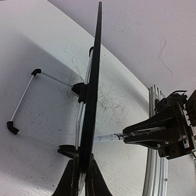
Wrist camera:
Which way, and how far, should the hand shift sideways to be centered on the marker near (122, 137), in cm?
right 5.3

remaining TCP advance to the marker near (122, 137), in cm? Leave out the unit.
8.4

